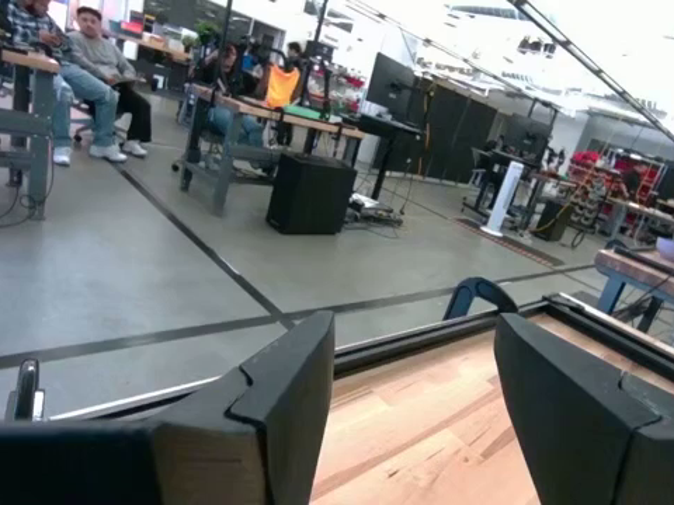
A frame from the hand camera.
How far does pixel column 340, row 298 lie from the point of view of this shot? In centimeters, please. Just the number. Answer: 254.6
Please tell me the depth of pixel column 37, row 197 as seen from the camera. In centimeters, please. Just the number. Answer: 254.7
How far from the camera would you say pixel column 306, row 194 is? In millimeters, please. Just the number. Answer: 3224
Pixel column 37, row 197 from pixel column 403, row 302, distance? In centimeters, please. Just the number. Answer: 206.4
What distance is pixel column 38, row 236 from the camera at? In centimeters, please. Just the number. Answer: 237.2
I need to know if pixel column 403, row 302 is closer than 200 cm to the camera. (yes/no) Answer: no
